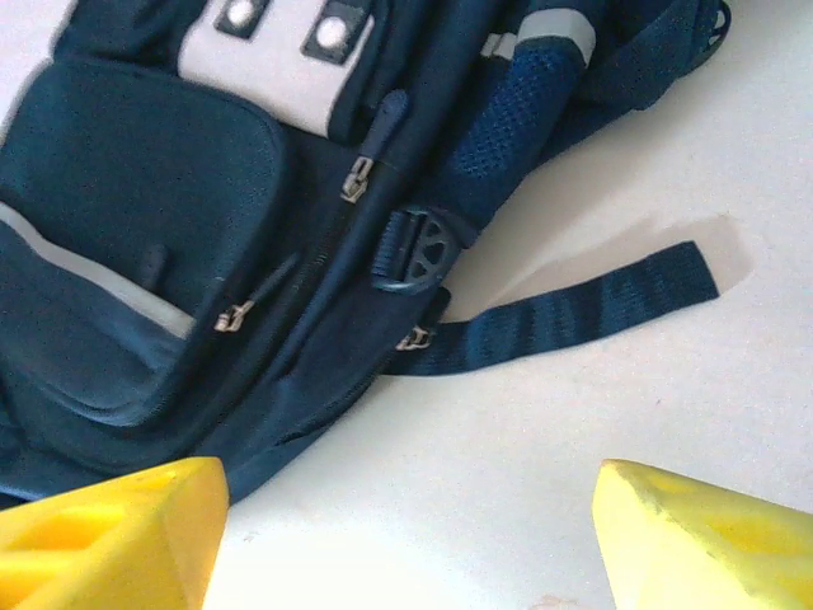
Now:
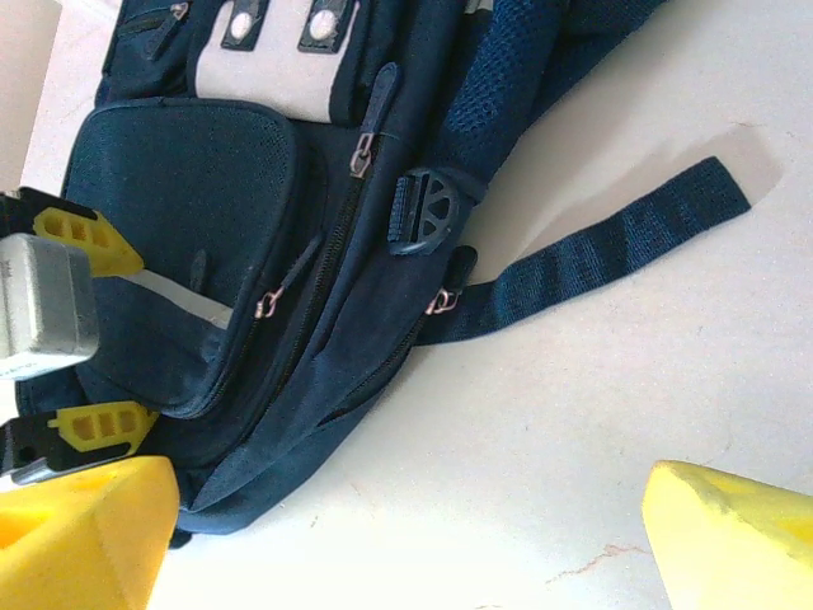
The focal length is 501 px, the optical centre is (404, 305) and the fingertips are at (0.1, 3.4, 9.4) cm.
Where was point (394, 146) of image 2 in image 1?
[392, 177]
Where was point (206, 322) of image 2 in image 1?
[156, 325]
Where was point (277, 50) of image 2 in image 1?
[278, 47]
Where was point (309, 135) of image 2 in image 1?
[300, 145]
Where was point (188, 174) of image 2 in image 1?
[154, 160]
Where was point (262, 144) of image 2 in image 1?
[246, 144]
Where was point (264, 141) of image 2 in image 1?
[249, 142]
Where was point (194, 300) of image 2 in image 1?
[144, 298]
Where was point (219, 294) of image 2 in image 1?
[175, 297]
